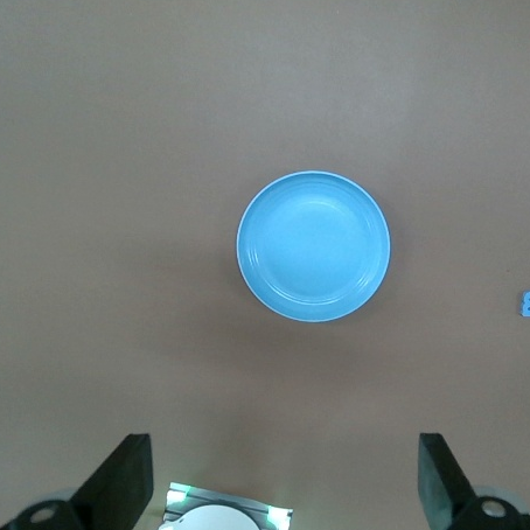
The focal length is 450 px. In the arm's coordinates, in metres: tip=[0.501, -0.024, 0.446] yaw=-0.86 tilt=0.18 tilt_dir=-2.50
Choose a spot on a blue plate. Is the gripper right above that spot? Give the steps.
Blue plate: pixel (313, 238)
Spot straight below the gripper: (311, 230)
Offset right in the image: about 0.003 m
Offset up in the image: about -0.010 m
Image right, in the arm's axes = (cos(yaw), sin(yaw)) = (cos(-0.86), sin(-0.86)) = (0.652, -0.758)
Image up, in the arm's axes = (-sin(yaw), cos(yaw)) = (0.758, 0.652)
Move = offset right * image right + offset up * image up = 0.003 * (0.652, -0.758) + (-0.010) * (0.758, 0.652) = (-0.006, -0.009) m
Goal = tip + move = (0.501, -0.024) + (-0.006, -0.009) = (0.495, -0.033) m
Distance to move = sqrt((-0.006)^2 + (-0.009)^2) = 0.011 m
Lined up (within 0.02 m)? 0.011 < 0.02, so yes
